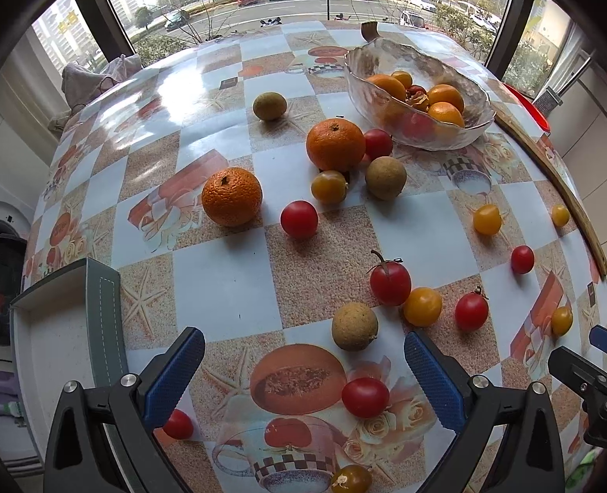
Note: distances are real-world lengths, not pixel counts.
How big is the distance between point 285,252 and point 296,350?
0.06 metres

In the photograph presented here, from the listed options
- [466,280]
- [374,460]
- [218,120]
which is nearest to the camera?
[374,460]

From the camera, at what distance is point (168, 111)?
20.9 centimetres

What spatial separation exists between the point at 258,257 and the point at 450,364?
0.377 feet

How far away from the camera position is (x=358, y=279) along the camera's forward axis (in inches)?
5.23

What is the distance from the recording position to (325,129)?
13.6 cm

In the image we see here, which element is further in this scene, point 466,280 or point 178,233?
point 178,233

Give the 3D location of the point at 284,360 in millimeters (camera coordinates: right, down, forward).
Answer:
(-10, 62, 120)

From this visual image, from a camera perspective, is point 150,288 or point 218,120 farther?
point 218,120

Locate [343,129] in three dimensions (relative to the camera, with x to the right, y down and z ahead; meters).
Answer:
(0.024, -0.071, 0.134)

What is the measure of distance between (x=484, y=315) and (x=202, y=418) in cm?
17.5

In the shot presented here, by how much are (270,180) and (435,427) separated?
0.638 ft

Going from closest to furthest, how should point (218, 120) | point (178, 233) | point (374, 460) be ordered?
point (374, 460), point (178, 233), point (218, 120)

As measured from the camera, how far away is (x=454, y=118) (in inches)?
5.36

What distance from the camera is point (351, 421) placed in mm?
104

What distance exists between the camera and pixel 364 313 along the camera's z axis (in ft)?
0.35

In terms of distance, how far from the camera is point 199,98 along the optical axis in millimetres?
210

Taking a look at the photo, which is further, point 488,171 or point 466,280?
point 488,171

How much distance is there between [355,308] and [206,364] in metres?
0.09

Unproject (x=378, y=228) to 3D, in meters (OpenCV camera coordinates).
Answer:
(0.046, -0.011, 0.143)

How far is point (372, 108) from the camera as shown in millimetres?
138

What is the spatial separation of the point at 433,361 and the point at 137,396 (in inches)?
4.25

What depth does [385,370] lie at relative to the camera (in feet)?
0.37
